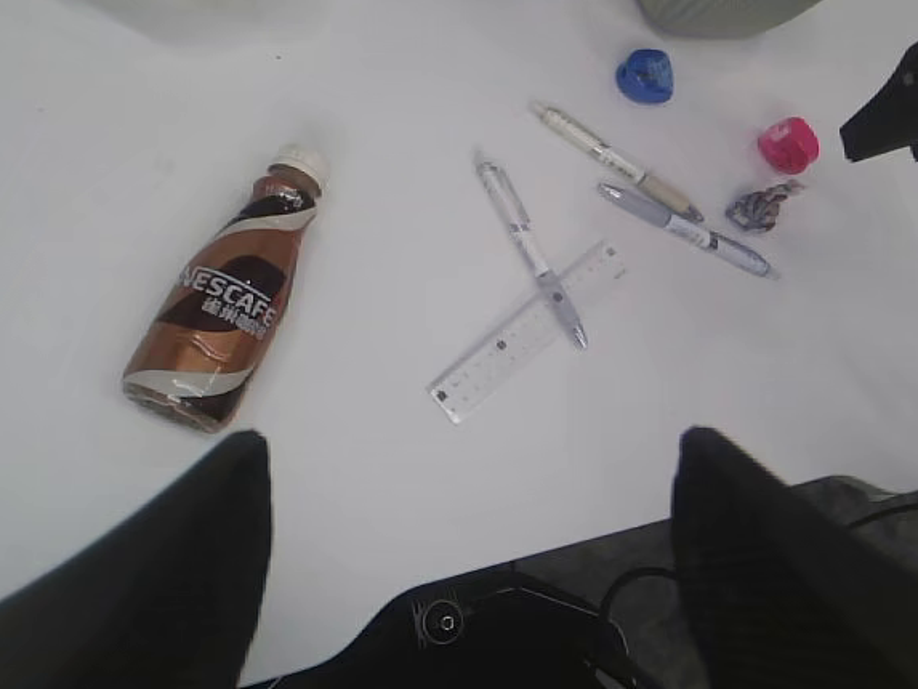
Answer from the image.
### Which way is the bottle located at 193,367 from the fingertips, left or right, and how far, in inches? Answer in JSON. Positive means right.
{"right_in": -5.2}

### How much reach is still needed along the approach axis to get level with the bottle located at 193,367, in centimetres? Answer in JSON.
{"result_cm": 23.9}

